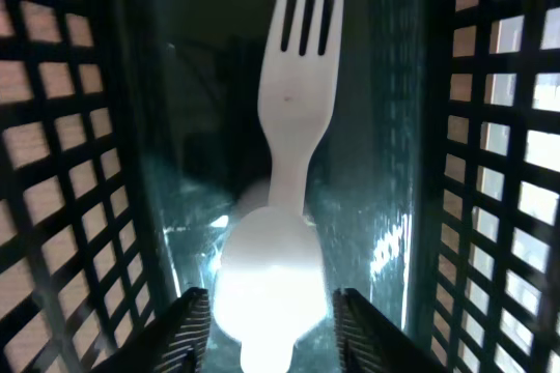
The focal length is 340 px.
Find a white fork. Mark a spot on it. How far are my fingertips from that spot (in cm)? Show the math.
Where the fingertips would meet: at (264, 306), depth ≈ 9.5 cm
White fork: at (299, 77), depth ≈ 11.1 cm
Ahead = object depth - fingertip depth = 11.1 - 9.5 = 1.6 cm
Right of the fingertips ≈ 1.1 cm
Down from the fingertips ≈ -7.0 cm
Total distance = √(ahead² + right² + down²) = √(1.6² + 1.1² + (-7.0)²) = 7.3 cm
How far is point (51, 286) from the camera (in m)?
0.076
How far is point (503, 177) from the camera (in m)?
0.088
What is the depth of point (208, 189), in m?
0.125
